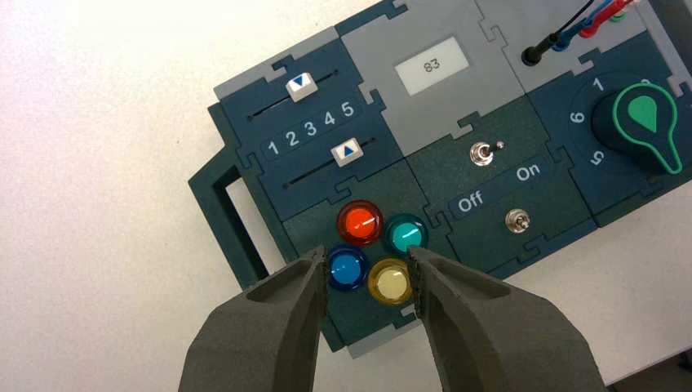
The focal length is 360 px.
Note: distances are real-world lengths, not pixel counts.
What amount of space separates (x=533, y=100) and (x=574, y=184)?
67mm

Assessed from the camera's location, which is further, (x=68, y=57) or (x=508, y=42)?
(x=68, y=57)

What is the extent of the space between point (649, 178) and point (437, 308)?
238 millimetres

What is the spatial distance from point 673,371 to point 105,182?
1.860 feet

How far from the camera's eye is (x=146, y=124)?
1.141 feet

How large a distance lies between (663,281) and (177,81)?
1.622 feet

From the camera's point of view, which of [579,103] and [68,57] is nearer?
[579,103]

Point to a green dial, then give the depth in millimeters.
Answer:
[645, 122], 231 millimeters

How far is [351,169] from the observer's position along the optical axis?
253 mm

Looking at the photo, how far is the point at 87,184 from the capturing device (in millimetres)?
348

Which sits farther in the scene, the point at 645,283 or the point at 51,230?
the point at 51,230

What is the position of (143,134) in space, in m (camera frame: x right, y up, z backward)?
(-0.200, 0.064, -0.348)

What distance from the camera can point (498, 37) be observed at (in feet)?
0.837

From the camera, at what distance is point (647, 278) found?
0.319m

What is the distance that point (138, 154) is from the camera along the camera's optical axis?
0.347m

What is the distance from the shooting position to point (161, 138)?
1.139ft

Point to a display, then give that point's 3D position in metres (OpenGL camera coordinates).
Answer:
(432, 66), at (0.063, 0.096, -0.256)

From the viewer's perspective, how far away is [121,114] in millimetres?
349

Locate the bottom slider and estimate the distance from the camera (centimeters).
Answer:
[346, 152], 24.7 centimeters

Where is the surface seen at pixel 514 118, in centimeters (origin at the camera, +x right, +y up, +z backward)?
(12.2, 5.8, -25.3)
